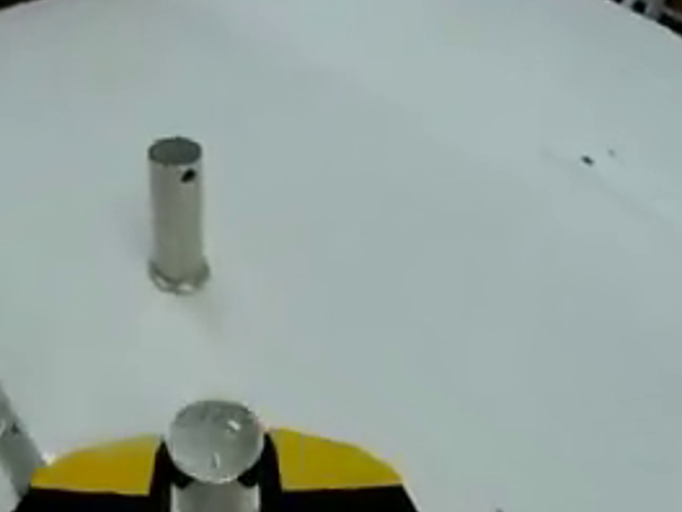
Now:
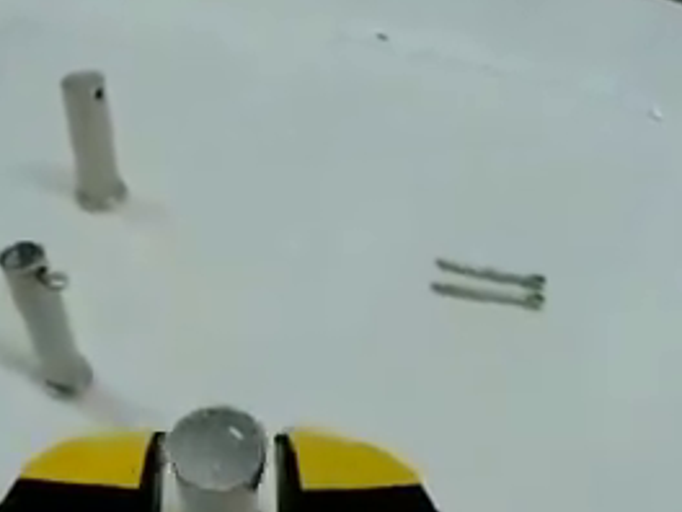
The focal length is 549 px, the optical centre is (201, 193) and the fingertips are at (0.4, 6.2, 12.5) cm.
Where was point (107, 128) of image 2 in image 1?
[196, 209]
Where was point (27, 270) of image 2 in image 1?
out of view
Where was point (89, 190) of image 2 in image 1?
[164, 267]
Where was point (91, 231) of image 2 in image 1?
[152, 315]
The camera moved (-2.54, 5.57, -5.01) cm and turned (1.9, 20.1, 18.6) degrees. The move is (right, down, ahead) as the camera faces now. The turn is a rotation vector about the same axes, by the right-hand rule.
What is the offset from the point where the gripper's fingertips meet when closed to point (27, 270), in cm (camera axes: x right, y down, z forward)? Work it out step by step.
Match in image 1: out of view, so can't triangulate
Depth ≈ 14.3 cm
Right of the camera ≈ -4.8 cm
Down from the camera ≈ 2.1 cm
From the fingertips = (right, down, depth) - fingertips = (-4.8, 2.1, 14.3) - (0.4, 6.2, 12.5) = (-5.2, -4.1, 1.8) cm
Between the fingers? no
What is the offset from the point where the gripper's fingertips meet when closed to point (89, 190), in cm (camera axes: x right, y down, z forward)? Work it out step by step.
Match in image 1: (164, 267)
Lens distortion: small
With the camera's turn undone = (164, 267) rotated by (-1.9, -20.1, -18.6) degrees = (-8, 334)
Shift in y = 334 - 190 = 144 px
Pixels from centre = 334 - 193 = 141 px
Depth = (focal length · move down - pixels from centre · move ahead) / shift = (549 · 5.57 - 141 · (-5.01)) / 144 = (3057.93 - (-706.41)) / 144 = 3764.34 / 144 = 26.1 cm
Right of the camera ≈ -5.5 cm
Down from the camera ≈ -0.2 cm
From the fingertips = (right, down, depth) - fingertips = (-5.5, -0.2, 26.1) - (0.4, 6.2, 12.5) = (-5.9, -6.4, 13.6) cm
Between the fingers? no
